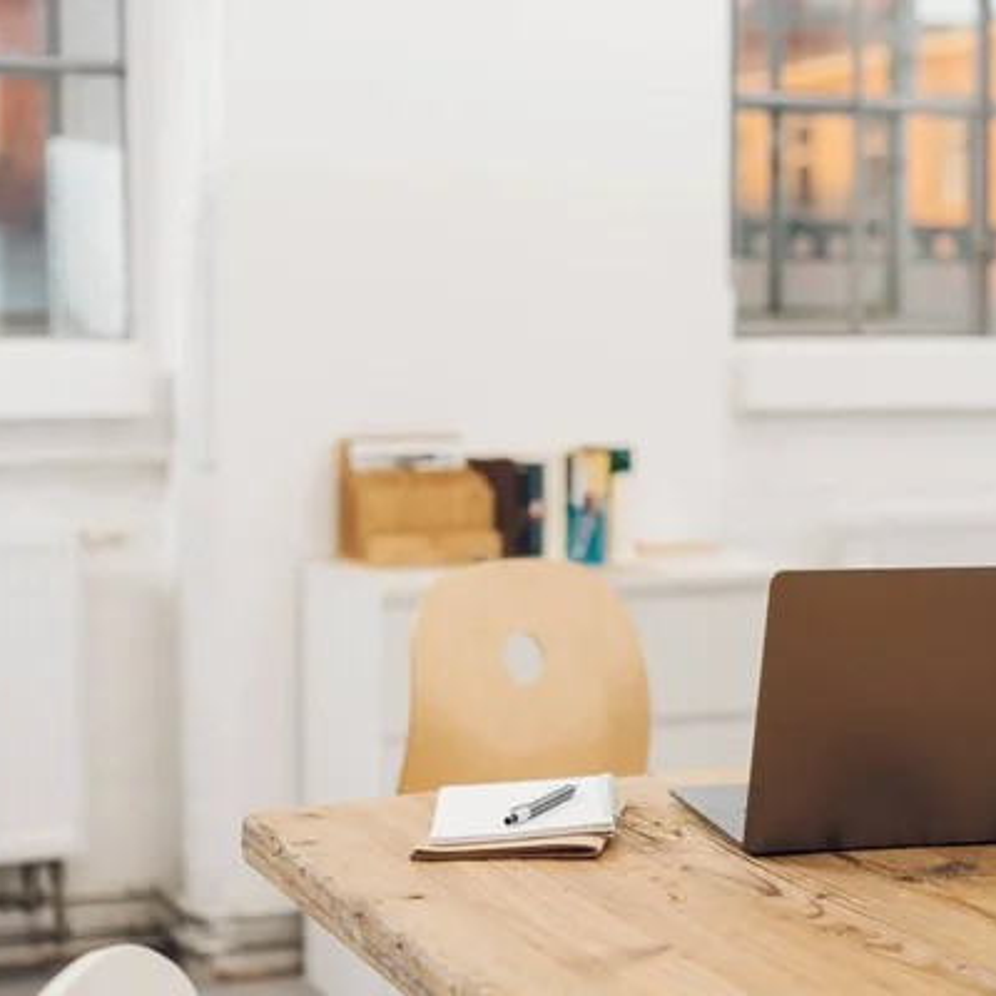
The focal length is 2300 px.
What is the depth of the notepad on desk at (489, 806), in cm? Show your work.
Opposite edges: (432, 819), (619, 815)
Actual size parallel to the image plane ≈ 18.0 cm
Apparent size = √((619 - 432)² + (819 - 815)²) = 187 px
Depth = focal length · actual size / apparent size = 2300 · 18.0 / 187 = 221.4 cm
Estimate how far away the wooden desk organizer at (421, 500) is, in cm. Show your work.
Opposite edges: (338, 500), (494, 500)
Actual size parallel to the image plane ≈ 29.9 cm
Apparent size = 494 - 338 = 156 px
Depth = focal length · actual size / apparent size = 2300 · 29.9 / 156 = 440.8 cm
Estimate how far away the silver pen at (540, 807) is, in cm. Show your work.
Opposite edges: (503, 822), (576, 788)
Actual size parallel to the image plane ≈ 8.0 cm
Apparent size = √((576 - 503)² + (822 - 788)²) = 81 px
Depth = focal length · actual size / apparent size = 2300 · 8.0 / 81 = 227.2 cm
